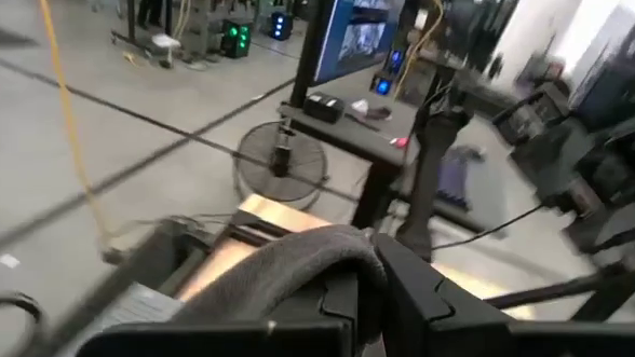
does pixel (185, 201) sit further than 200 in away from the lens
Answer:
no
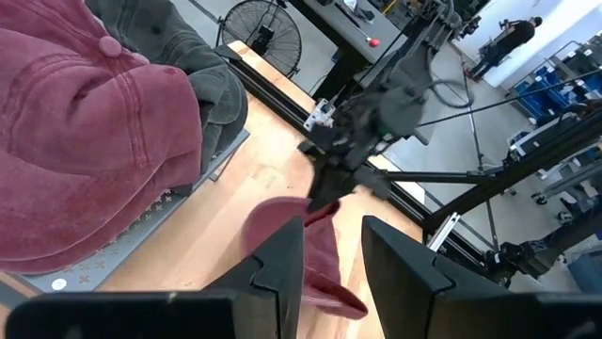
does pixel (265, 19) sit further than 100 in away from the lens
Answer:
no
